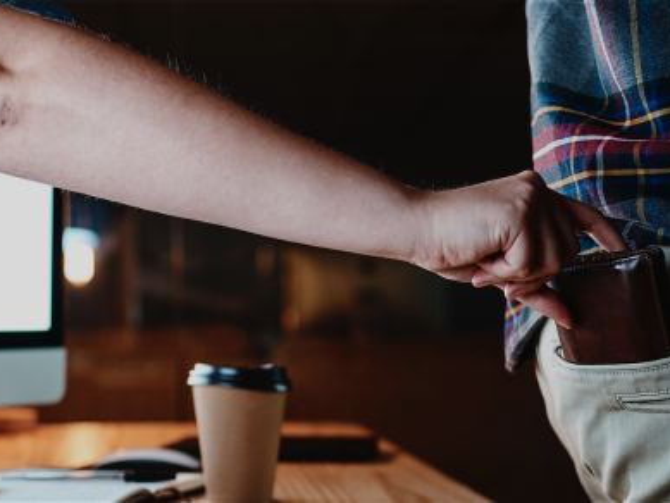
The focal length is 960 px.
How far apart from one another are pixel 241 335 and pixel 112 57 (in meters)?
5.05

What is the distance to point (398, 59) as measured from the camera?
5796 millimetres

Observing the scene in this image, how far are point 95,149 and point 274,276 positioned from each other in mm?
5509

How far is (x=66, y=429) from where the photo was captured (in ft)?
5.19

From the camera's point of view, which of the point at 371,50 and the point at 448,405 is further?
the point at 371,50

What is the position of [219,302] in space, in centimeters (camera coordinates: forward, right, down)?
(588, -70, 31)

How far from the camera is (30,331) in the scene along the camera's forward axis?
114cm

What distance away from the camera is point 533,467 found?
13.6 ft

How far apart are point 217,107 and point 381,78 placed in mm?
5694

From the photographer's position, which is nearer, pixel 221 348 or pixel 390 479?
pixel 390 479

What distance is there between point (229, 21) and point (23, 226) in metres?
4.34

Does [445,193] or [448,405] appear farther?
[448,405]

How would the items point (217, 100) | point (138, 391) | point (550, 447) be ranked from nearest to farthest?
point (217, 100) → point (138, 391) → point (550, 447)

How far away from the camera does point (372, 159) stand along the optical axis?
6478mm

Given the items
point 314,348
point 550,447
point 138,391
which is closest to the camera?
point 138,391

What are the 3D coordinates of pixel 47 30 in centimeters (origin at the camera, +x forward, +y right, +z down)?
(54, -16, -12)

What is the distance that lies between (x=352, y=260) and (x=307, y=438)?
494 cm

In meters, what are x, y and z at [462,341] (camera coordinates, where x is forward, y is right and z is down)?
(5.67, 0.76, 0.54)

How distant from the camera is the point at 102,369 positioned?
3872 mm

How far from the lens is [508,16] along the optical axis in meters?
4.94

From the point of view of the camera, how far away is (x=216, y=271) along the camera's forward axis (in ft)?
19.6

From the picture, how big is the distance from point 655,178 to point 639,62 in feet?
0.31

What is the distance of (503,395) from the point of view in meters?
4.60
